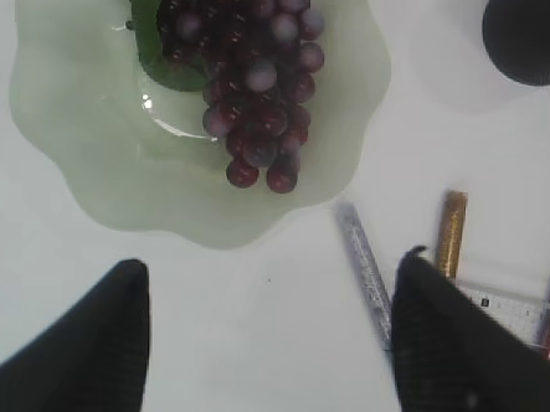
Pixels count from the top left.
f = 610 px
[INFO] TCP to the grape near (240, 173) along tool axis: 20.9 centimeters
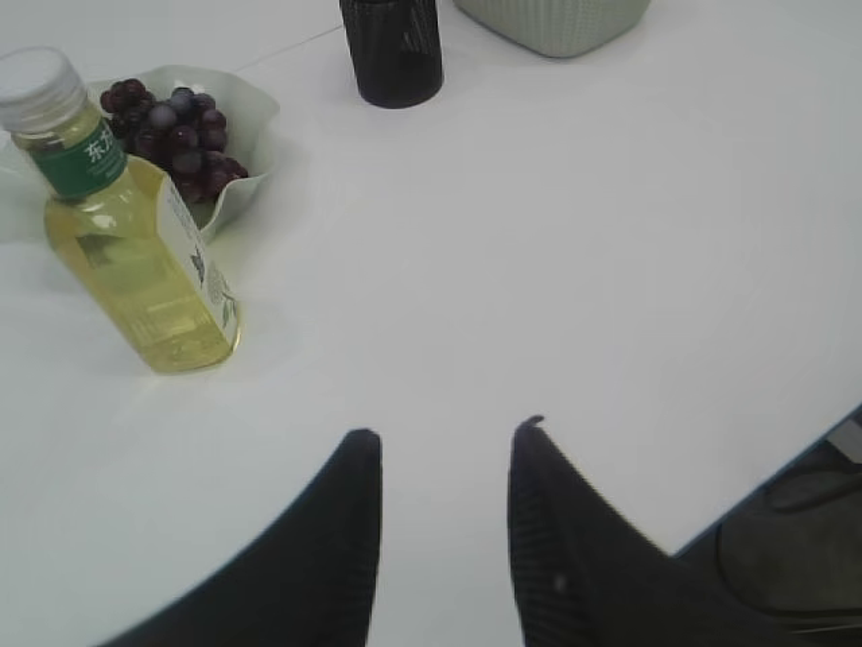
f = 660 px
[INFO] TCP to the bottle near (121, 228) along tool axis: 22.9 centimeters
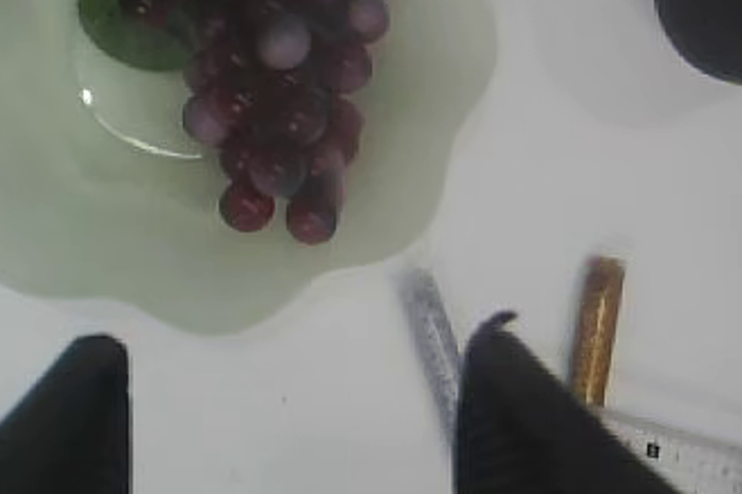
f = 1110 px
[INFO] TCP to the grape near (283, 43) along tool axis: 23.9 centimeters
